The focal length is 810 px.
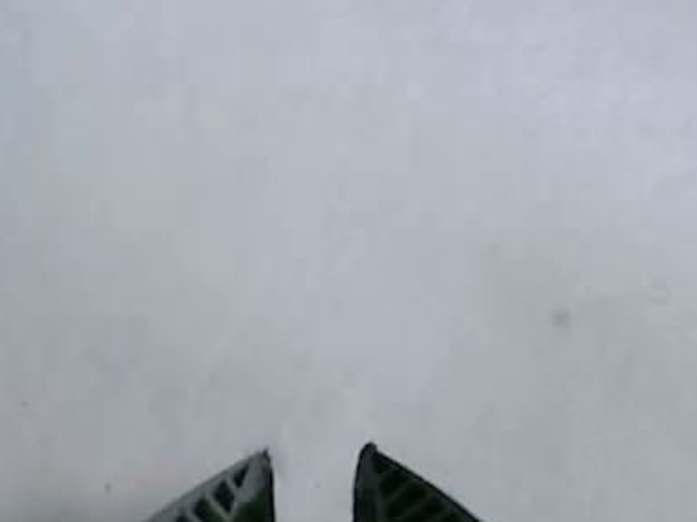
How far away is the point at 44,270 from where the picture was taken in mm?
162

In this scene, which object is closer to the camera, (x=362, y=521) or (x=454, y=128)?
(x=362, y=521)

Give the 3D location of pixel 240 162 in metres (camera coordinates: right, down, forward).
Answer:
(-0.024, -0.022, 0.181)

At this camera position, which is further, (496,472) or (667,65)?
(667,65)

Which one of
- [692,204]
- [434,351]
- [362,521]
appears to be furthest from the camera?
[692,204]

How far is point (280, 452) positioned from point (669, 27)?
5.95 inches

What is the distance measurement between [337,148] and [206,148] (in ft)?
0.098

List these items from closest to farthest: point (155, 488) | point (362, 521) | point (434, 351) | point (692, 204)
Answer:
point (362, 521), point (155, 488), point (434, 351), point (692, 204)

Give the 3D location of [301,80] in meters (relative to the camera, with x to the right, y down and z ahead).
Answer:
(-0.011, -0.042, 0.193)

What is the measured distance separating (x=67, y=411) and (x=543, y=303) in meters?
0.103

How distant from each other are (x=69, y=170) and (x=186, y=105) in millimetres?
30

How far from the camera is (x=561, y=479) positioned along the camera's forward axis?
0.546 ft

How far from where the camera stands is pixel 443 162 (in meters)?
0.191

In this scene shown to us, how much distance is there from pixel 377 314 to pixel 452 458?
3.4 cm

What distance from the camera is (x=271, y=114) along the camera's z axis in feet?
0.615

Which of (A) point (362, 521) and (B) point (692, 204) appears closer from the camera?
(A) point (362, 521)

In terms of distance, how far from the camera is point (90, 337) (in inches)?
6.25

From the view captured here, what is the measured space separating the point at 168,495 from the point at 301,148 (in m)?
0.082

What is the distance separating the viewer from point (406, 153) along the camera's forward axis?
0.190 metres

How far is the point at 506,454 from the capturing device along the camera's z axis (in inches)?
6.55

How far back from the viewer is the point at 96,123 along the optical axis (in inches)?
7.01

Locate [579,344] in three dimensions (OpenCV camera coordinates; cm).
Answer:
(5.0, 1.8, 18.0)

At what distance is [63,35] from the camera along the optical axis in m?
0.185
